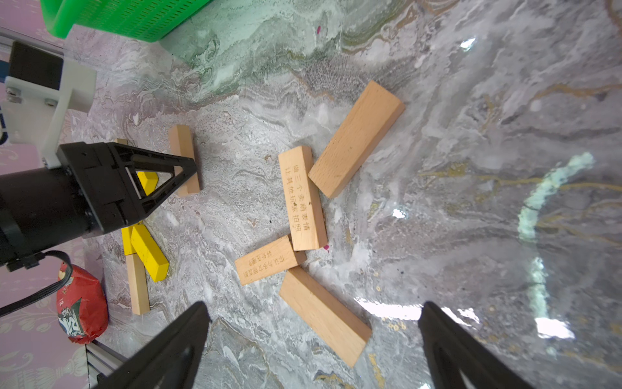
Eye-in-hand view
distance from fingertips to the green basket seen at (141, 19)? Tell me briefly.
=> approx 331mm
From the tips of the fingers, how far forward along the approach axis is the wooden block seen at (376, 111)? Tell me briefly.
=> 80mm forward.
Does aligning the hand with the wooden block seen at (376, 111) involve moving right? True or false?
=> True
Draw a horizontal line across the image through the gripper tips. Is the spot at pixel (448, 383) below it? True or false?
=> True.
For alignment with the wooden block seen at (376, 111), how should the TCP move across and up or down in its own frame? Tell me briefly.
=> Go 40mm right and 68mm up.
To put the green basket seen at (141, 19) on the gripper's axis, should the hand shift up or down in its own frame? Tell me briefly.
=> You'd move up.
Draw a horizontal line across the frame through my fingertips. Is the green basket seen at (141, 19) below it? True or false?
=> False.
